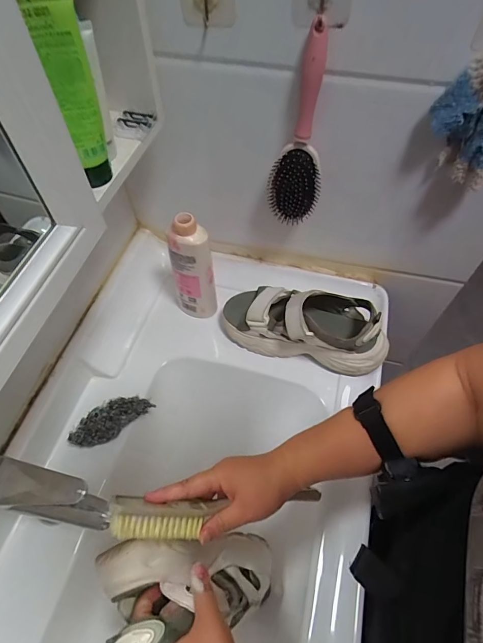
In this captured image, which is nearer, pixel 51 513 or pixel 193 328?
pixel 51 513

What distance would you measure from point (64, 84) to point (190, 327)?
1.319 ft

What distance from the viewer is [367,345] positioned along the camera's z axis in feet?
1.800

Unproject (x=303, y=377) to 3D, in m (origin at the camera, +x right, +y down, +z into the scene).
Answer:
(0.099, 0.088, 0.602)

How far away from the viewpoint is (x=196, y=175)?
2.017 ft

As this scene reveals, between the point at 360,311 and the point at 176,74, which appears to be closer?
the point at 176,74

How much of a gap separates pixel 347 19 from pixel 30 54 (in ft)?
1.005

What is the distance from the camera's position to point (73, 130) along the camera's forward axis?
1.096 ft

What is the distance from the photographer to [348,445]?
376 mm

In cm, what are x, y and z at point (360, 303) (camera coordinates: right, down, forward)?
(17.5, -2.7, 55.5)

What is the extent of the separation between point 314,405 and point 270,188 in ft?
1.094

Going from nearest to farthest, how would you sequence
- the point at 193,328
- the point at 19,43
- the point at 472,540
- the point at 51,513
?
1. the point at 19,43
2. the point at 472,540
3. the point at 51,513
4. the point at 193,328

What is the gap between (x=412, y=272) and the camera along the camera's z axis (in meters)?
0.651

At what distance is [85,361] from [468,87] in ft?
1.942

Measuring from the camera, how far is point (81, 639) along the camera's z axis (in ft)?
1.655

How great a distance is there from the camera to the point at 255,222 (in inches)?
26.84

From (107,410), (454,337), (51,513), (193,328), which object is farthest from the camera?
(454,337)

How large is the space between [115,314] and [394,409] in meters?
0.453

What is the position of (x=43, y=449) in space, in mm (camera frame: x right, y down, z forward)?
(-270, 174, 522)

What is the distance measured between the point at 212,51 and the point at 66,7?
19.9 centimetres

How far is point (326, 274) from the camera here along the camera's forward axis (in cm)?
67.1

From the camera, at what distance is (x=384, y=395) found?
1.261ft
